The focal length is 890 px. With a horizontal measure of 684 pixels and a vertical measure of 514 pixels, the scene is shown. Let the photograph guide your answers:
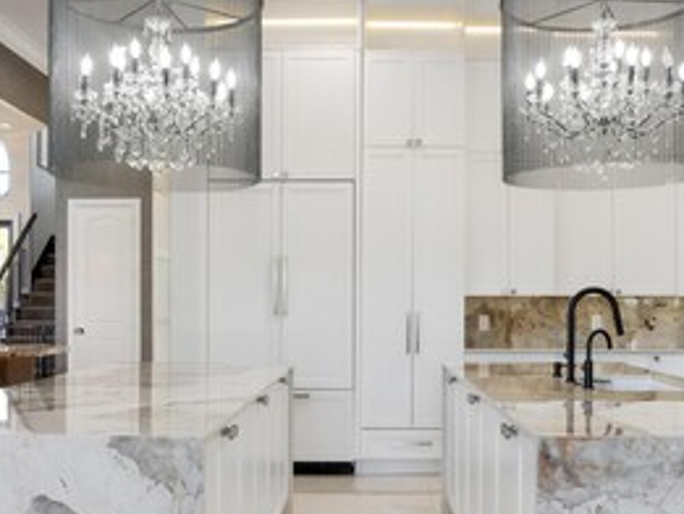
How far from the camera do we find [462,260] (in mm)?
6295

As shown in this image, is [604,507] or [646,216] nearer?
[604,507]

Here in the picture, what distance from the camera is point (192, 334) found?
628cm

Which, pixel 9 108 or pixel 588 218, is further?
pixel 9 108

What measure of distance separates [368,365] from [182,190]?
176 centimetres

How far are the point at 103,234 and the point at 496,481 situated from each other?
7.06 m

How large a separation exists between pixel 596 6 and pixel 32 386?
8.23 feet

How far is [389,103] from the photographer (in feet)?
20.9

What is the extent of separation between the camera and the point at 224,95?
347 centimetres

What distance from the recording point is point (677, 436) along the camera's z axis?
2.23m

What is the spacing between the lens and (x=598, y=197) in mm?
6603

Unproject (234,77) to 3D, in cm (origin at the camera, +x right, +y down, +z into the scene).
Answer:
(-41, -69, 350)

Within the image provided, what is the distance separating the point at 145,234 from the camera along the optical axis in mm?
9299

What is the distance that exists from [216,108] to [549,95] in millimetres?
1255

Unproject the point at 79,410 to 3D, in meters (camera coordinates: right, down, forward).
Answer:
(-0.81, 0.48, 2.78)

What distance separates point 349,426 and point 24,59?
4376 millimetres

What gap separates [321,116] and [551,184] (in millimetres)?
3081

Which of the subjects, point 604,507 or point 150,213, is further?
point 150,213

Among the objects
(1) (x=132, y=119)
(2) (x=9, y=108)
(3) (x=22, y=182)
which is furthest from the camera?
(3) (x=22, y=182)

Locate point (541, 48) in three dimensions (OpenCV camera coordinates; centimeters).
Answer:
(70, -73, 316)

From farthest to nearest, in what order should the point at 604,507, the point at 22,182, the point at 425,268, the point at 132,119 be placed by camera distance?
1. the point at 22,182
2. the point at 425,268
3. the point at 132,119
4. the point at 604,507

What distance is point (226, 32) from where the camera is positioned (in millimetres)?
3485

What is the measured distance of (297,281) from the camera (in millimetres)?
6311
